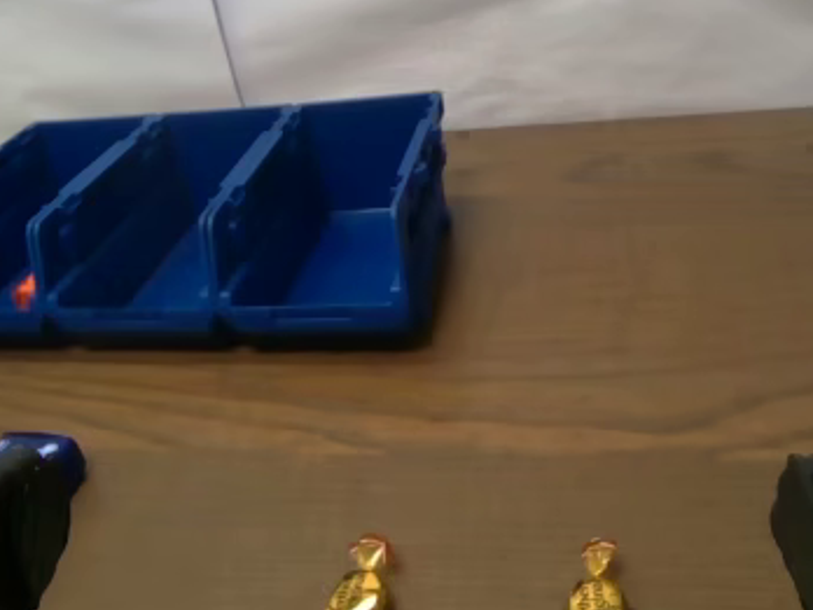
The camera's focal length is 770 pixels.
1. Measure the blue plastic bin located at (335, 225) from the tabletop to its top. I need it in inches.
3.2 inches
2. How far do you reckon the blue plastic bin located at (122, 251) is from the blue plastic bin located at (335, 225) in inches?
5.2 inches
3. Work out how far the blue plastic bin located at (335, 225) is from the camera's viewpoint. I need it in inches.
20.0 inches
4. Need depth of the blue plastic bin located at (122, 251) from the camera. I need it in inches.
18.0 inches
